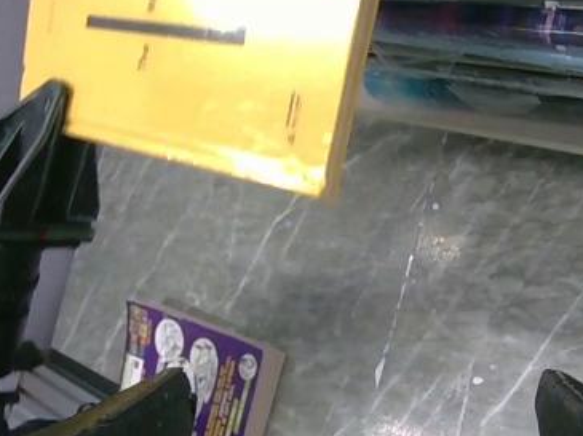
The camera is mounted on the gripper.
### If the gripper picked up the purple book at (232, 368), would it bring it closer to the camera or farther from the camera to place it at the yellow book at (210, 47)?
Closer

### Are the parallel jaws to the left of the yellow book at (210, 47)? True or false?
False

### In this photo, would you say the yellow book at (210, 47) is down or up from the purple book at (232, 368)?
Up

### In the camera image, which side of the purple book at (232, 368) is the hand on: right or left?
Right

